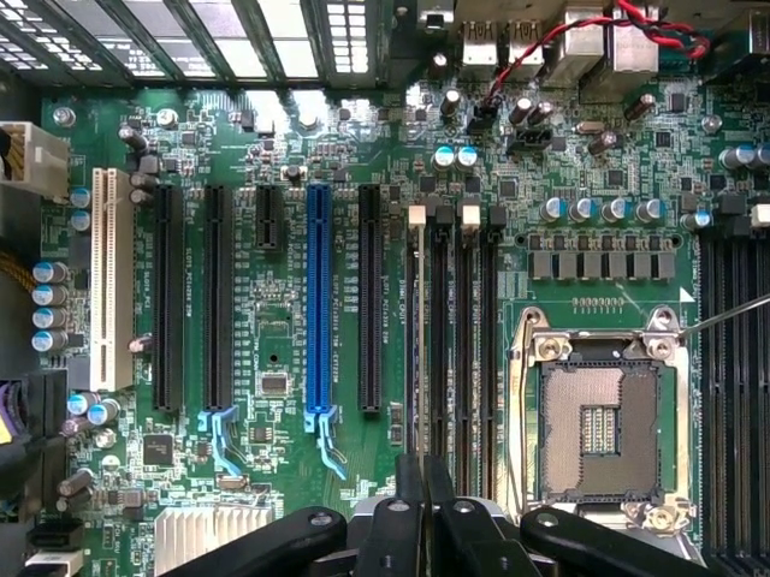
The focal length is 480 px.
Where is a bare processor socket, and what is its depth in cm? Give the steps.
Position in the image: (598, 421)
Edges: (507, 421), (689, 419)
Size in pixels = sqrt((689 - 507)**2 + (421 - 419)**2) = 182 px
True size ~ 7.8 cm
Depth = focal length * true size / size in pixels = 480 * 7.8 / 182 = 20.6 cm
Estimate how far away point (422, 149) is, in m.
0.20
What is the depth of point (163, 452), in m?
0.19
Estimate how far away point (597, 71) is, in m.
0.18
